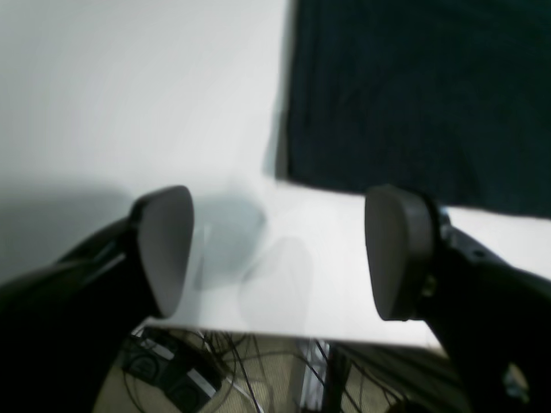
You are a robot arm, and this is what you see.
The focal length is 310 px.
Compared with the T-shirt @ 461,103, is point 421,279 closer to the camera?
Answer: yes
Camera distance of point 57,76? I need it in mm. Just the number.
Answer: 139
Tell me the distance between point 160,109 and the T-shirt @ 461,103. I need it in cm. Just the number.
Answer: 17.0
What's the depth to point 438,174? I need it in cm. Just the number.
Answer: 17.4
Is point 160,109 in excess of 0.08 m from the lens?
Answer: yes
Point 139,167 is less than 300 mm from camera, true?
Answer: yes
